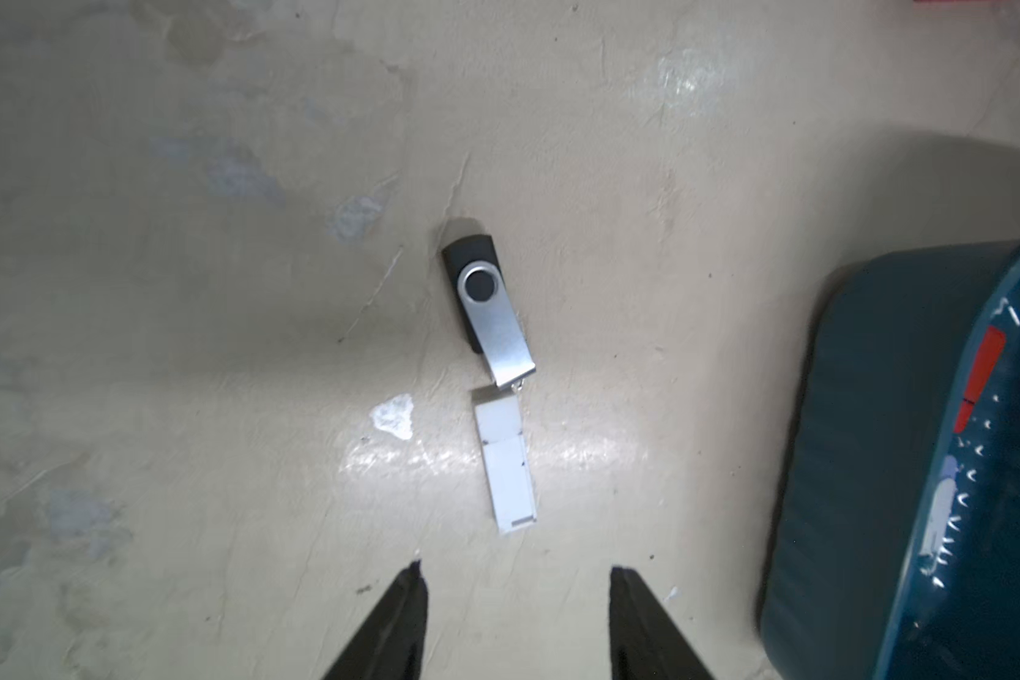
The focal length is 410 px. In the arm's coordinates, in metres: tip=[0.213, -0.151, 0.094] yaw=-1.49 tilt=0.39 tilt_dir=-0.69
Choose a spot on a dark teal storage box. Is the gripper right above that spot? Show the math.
Dark teal storage box: pixel (946, 585)
Going straight down, the gripper lands at: (476, 455)
Error right in the picture ≈ 0.298 m
Error up in the picture ≈ -0.115 m
Picture right, in the arm's axes = (cos(yaw), sin(yaw)) = (cos(-1.49), sin(-1.49)) = (0.081, -0.997)
Picture up, in the arm's axes = (-sin(yaw), cos(yaw)) = (0.997, 0.081)
Move = error right * picture right + error up * picture up = 0.298 * (0.081, -0.997) + (-0.115) * (0.997, 0.081) = (-0.091, -0.306) m
Goal = tip + move = (0.213, -0.151) + (-0.091, -0.306) = (0.122, -0.457) m
Distance to move = sqrt((-0.091)^2 + (-0.306)^2) = 0.319 m
Lined up (within 0.02 m)? 0.319 >= 0.02, so no
